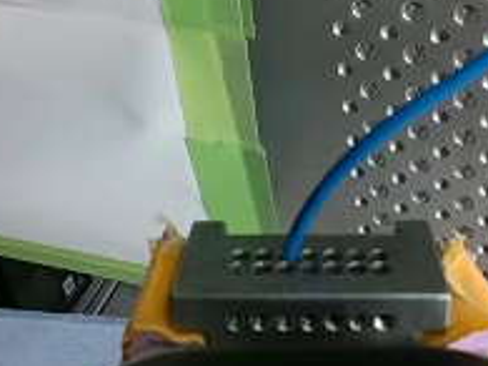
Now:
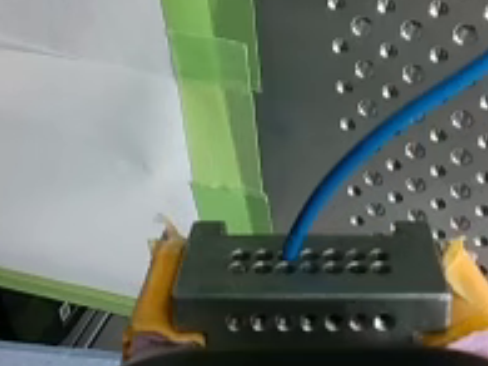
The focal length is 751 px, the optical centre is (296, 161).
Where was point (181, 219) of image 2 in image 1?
[177, 178]
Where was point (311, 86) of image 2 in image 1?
[306, 29]
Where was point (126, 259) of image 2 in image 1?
[123, 222]
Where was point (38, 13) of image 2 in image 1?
out of view
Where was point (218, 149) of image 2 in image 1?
[213, 101]
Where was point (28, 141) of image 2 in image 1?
[19, 101]
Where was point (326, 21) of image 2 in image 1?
out of view
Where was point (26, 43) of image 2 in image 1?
out of view
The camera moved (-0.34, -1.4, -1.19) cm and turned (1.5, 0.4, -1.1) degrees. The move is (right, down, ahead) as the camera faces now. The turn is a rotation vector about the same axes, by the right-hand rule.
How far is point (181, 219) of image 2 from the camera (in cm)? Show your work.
Same point in image 1: (177, 178)
Lens distortion: small
Without the rotation = (177, 178) rotated by (-1.5, -0.4, 1.1) degrees = (171, 195)
Parallax in y = 195 - 219 = -24 px
Pixels from centre = 195 - 161 = 34 px
Depth = (focal length * move down - pixels from centre * move ahead) / parallax = (751 * (-1.4) - 34 * (-1.19)) / (-24) = (-1051.4 - (-40.46)) / (-24) = -1010.94 / (-24) = 42.1 cm
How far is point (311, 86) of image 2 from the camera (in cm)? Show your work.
Same point in image 1: (306, 29)
Lens distortion: small
Without the rotation = (306, 29) rotated by (-1.5, -0.4, 1.1) degrees = (303, 49)
Parallax in y = 49 - 86 = -37 px
Pixels from centre = 49 - 161 = -112 px
Depth = (focal length * move down - pixels from centre * move ahead) / parallax = (751 * (-1.4) - (-112) * (-1.19)) / (-37) = (-1051.4 - 133.28) / (-37) = -1184.68 / (-37) = 32.0 cm
